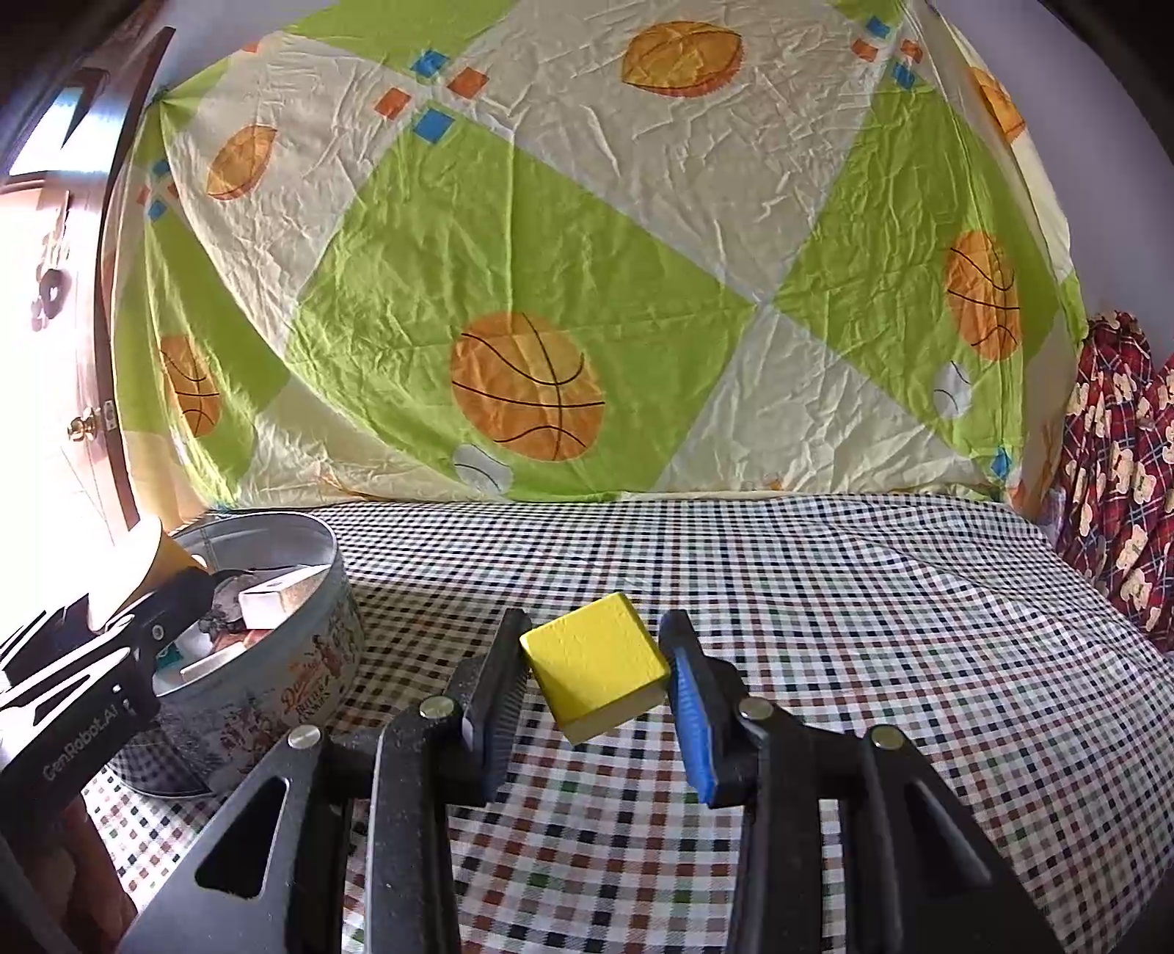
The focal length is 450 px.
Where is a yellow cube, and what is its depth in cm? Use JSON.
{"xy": [596, 664], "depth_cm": 9.8}
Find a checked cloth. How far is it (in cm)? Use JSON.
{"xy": [939, 617], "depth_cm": 25.1}
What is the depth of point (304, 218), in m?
0.360
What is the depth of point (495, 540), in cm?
41.8
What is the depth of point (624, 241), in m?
0.373
